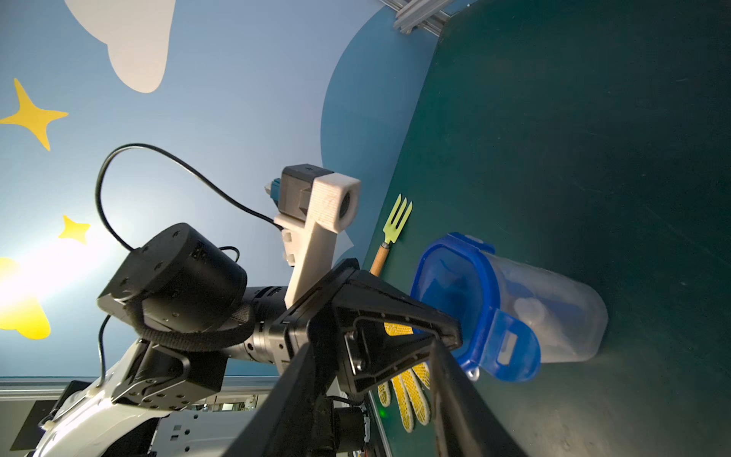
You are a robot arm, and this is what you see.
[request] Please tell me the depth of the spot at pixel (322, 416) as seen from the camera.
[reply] Close to 446 millimetres.
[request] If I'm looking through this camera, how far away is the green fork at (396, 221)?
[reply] Approximately 558 millimetres.
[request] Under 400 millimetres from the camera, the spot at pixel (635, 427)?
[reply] yes
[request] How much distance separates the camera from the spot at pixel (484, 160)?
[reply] 369 millimetres.
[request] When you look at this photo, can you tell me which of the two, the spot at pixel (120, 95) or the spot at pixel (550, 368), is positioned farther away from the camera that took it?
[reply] The spot at pixel (120, 95) is deeper.
